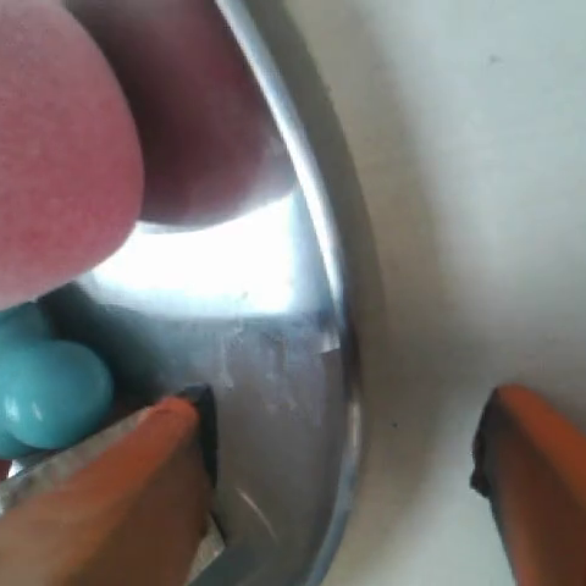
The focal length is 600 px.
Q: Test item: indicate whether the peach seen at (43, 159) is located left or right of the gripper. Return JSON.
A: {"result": "left"}
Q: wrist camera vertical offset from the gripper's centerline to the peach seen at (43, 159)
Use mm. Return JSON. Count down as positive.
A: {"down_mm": -51}
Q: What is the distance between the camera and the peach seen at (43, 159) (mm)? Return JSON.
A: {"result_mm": 114}
